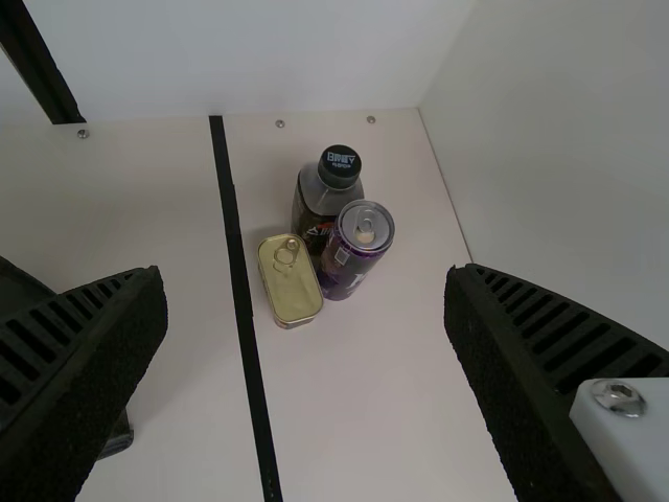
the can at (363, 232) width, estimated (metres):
0.05
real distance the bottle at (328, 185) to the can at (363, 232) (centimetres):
6
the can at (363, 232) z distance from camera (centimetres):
38
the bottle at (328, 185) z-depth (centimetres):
39
